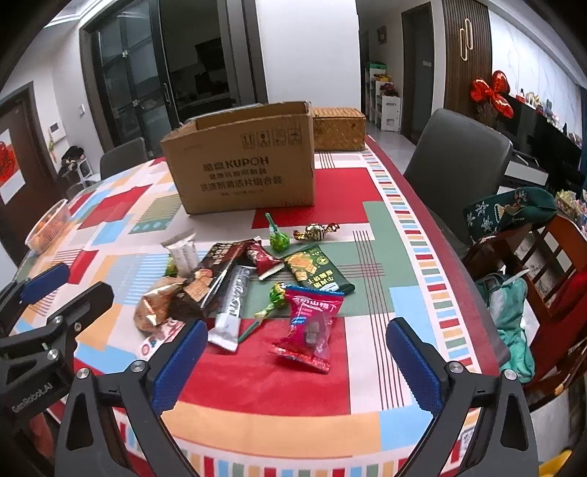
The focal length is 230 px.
Relative to the camera, the surface at (292,168) sits at a depth of 31.1 centimeters.
Relative to the camera, the surface at (157,294) sits at a depth of 21.4 centimeters.
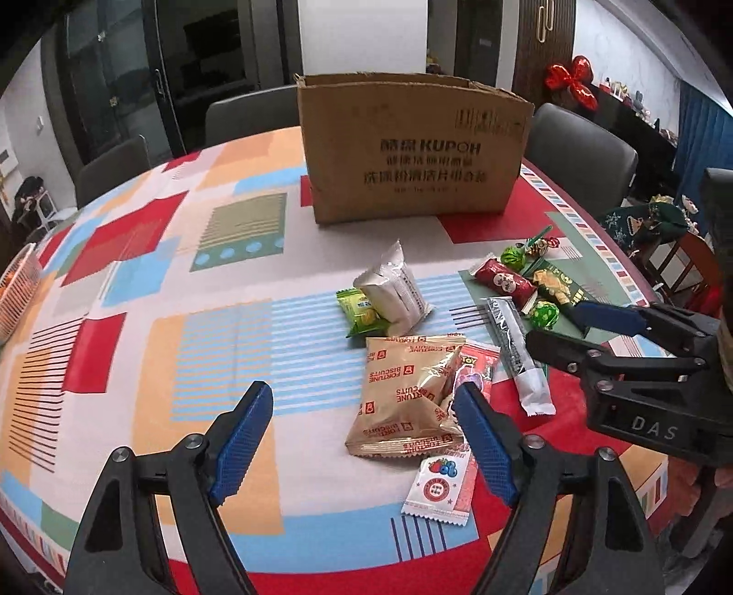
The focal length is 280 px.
Relative to the camera, the surface at (398,223) sits at a depth of 29.4 centimeters.
Relative to the camera, the surface at (331,313) sits at a depth of 22.3 centimeters.
